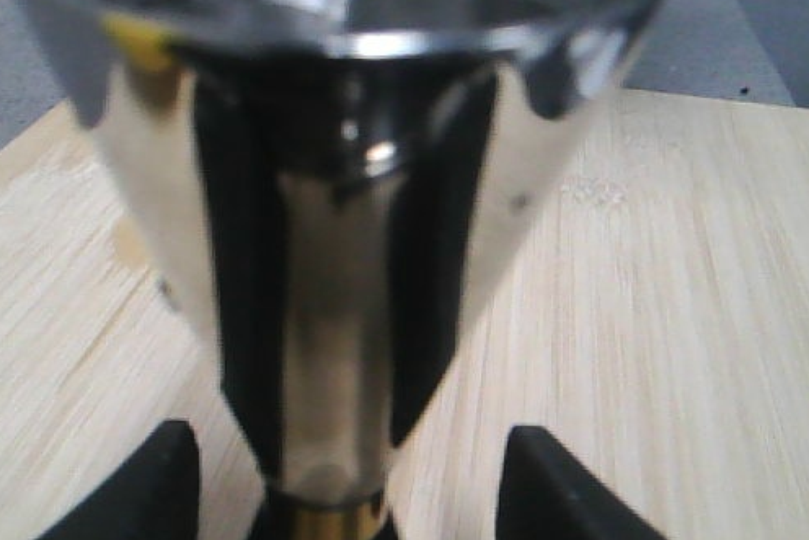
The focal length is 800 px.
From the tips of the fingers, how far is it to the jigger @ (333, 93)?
7.7 centimeters
